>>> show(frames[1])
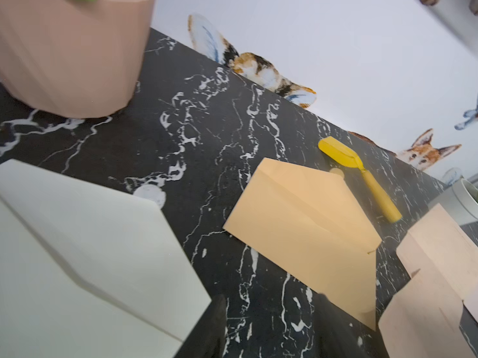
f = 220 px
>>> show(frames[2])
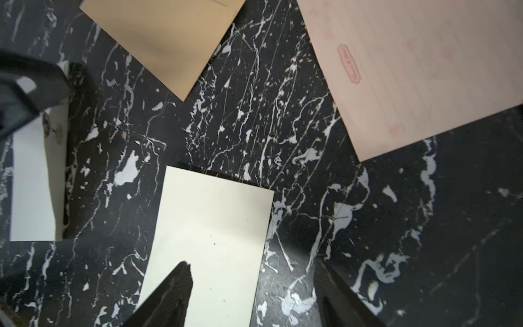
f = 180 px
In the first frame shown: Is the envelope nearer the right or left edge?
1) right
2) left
1
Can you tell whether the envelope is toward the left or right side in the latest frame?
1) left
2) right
1
